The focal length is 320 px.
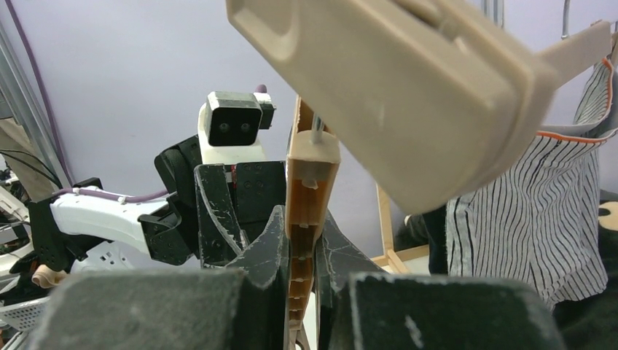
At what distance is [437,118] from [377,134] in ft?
0.046

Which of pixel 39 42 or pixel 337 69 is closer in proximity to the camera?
pixel 337 69

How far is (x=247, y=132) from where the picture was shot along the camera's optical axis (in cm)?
26.5

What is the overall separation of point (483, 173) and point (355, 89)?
32 mm

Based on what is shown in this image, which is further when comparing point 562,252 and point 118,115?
point 118,115

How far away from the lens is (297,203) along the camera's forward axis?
9.9cm

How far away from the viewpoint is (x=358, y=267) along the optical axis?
0.081m

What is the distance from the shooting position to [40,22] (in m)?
0.612

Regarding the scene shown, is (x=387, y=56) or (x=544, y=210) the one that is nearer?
(x=387, y=56)

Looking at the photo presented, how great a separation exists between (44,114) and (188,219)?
55.7cm

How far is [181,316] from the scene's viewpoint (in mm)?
31

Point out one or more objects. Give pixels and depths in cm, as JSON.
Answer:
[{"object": "bar", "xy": [311, 219], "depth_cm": 10.1}]

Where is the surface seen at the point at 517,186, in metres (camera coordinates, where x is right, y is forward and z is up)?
(0.151, 0.225, -0.007)

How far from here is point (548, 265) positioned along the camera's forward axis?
0.857ft

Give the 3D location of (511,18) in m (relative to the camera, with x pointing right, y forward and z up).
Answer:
(0.467, 0.714, 0.361)

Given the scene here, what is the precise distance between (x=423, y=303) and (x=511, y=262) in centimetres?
26.5

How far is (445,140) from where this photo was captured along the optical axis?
0.061m

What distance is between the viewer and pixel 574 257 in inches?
10.62
